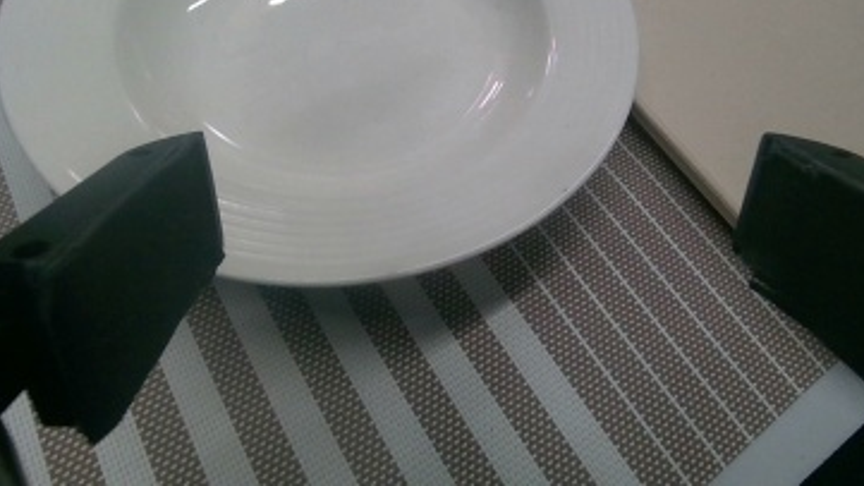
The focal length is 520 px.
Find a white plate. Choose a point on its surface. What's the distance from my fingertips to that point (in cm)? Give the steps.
Where the fingertips would meet: at (468, 176), depth ≈ 10.8 cm
White plate: at (391, 51), depth ≈ 20.7 cm
Ahead = object depth − fingertip depth = 20.7 − 10.8 = 9.9 cm
Right of the fingertips ≈ -2.6 cm
Down from the fingertips ≈ -5.4 cm
Straight-line distance = √(ahead² + right² + down²) = √(9.9² + (-2.6)² + (-5.4)²) = 11.6 cm
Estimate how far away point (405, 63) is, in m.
0.205
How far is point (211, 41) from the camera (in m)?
0.201
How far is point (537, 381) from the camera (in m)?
0.160
